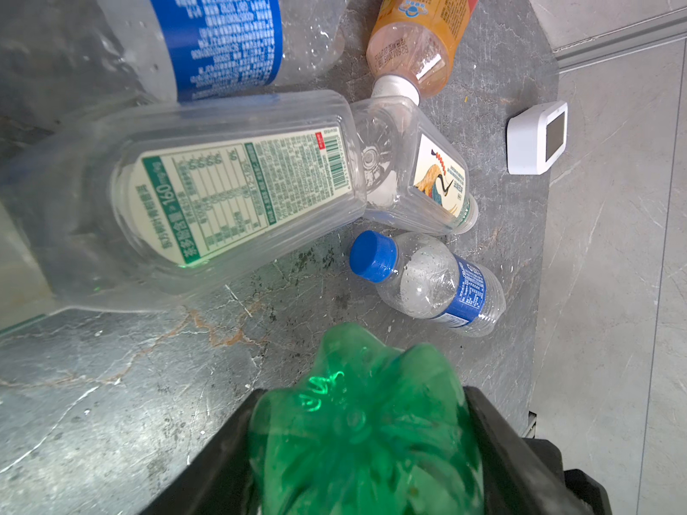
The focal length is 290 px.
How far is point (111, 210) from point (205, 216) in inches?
0.83

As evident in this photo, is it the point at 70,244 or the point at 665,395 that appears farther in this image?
the point at 665,395

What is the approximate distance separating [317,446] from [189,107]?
0.10 m

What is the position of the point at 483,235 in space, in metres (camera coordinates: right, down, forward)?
(0.186, -0.027, 0.365)

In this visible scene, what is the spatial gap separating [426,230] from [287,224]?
0.11m

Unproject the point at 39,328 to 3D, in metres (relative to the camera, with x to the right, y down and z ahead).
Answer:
(-0.109, 0.024, 0.116)

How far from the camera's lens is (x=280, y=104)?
10.6 centimetres

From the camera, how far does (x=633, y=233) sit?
50.1cm

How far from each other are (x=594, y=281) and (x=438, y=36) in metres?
0.62

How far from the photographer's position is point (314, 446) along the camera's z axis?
73 millimetres

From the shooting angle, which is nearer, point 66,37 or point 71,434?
point 66,37

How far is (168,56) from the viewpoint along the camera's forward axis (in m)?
0.09

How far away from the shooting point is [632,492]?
518 mm

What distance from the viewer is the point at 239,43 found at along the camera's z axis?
98mm

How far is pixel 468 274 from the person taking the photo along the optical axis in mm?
216

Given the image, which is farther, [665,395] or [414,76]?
[665,395]

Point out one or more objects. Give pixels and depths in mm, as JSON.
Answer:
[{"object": "green bottle", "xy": [365, 428], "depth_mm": 74}]

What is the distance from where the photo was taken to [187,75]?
9.5 cm
